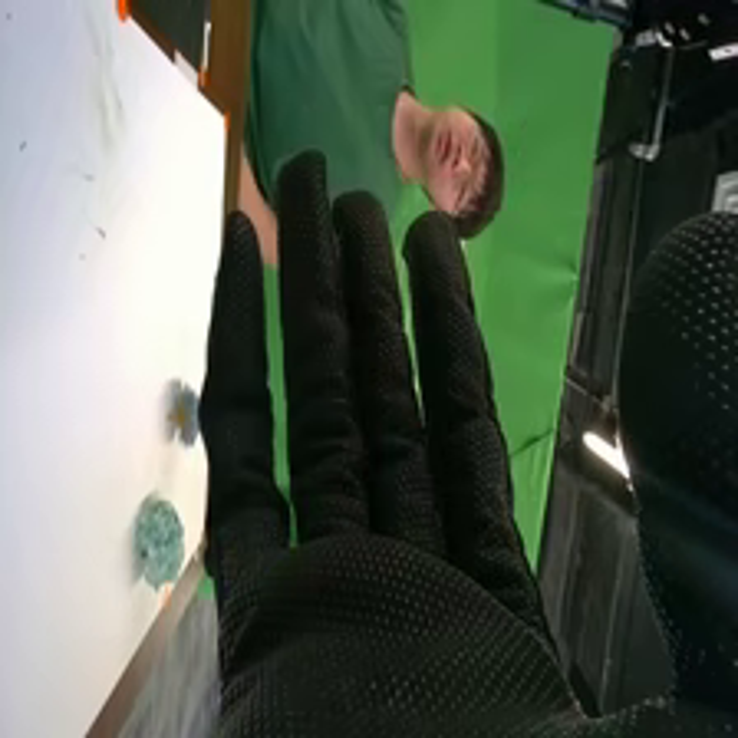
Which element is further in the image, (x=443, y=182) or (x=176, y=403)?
(x=443, y=182)

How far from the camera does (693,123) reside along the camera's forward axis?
195.3 centimetres

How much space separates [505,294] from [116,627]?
1339mm

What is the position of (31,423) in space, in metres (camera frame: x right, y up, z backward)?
(-0.185, -0.017, -0.200)

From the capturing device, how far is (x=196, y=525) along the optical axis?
432 mm

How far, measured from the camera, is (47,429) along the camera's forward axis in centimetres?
21.2

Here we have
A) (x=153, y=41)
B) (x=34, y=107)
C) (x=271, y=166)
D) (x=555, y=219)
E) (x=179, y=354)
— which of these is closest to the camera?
(x=34, y=107)

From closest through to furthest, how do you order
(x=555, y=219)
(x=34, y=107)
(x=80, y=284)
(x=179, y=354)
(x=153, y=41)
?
1. (x=34, y=107)
2. (x=80, y=284)
3. (x=153, y=41)
4. (x=179, y=354)
5. (x=555, y=219)

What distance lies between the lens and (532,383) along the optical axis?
1.41 meters

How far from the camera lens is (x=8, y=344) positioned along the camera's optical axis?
18.3 cm

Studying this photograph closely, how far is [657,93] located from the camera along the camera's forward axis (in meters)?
2.14

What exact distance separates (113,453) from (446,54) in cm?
131.0

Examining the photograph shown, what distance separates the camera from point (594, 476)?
2037 mm

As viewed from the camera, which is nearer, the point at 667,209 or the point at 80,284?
the point at 80,284

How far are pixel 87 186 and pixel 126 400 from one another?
9.8cm

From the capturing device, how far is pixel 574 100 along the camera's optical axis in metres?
1.35

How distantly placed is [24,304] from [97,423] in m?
0.07

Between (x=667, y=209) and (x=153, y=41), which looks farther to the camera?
(x=667, y=209)

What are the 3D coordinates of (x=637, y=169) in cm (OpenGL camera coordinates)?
(161.3, 67.4, -224.6)

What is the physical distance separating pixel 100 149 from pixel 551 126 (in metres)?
1.45

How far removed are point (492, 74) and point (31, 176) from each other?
1.40 metres

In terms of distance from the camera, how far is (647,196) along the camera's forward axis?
7.170 ft

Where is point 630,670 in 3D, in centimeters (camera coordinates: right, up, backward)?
(119.9, -79.5, -171.2)
